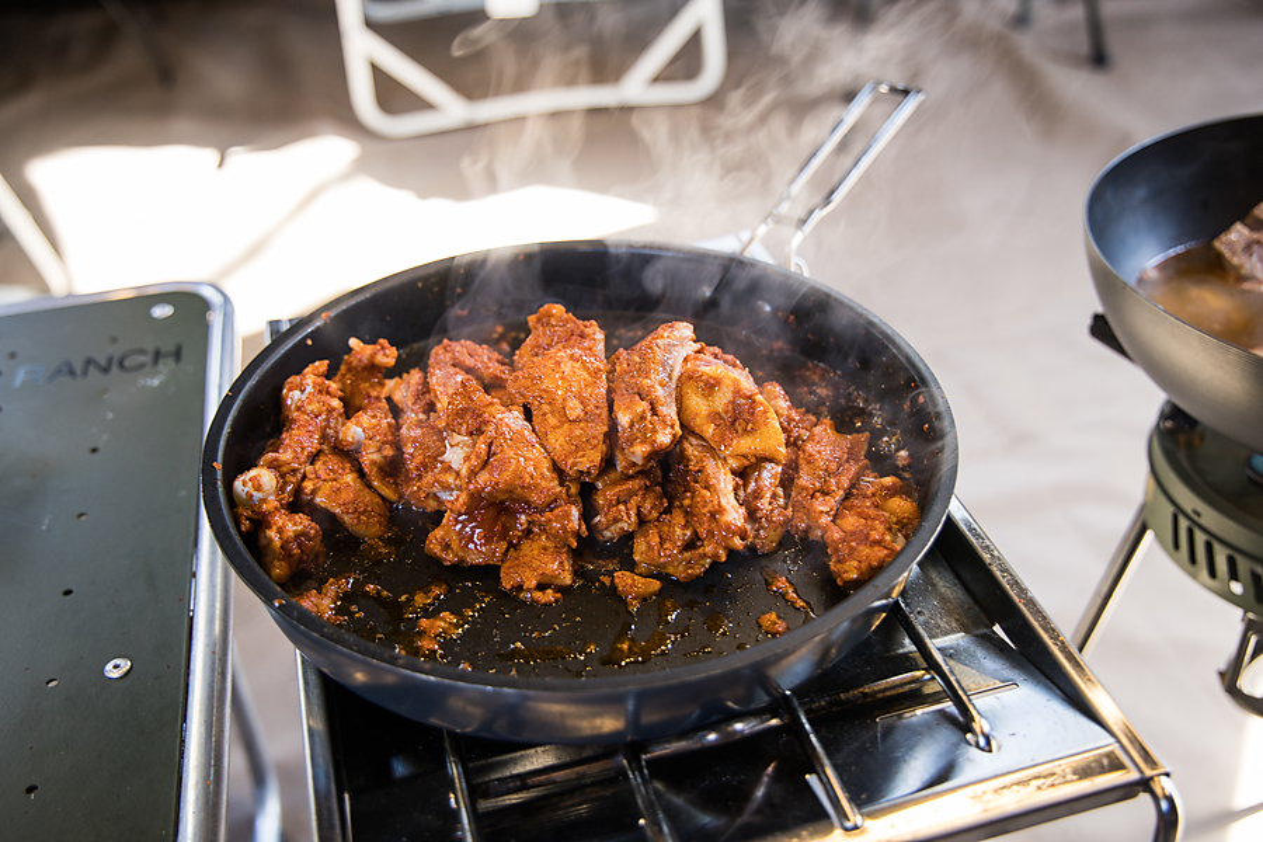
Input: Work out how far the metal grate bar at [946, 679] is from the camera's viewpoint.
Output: 39.5 cm
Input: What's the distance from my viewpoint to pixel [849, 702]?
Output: 40.4 cm
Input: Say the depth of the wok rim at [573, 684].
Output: 34.6 cm
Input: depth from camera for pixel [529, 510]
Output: 44.6 cm
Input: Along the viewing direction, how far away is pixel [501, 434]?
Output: 44.5 cm
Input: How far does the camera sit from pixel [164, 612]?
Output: 43.1 cm
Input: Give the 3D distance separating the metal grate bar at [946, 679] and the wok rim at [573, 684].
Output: 14.6 cm
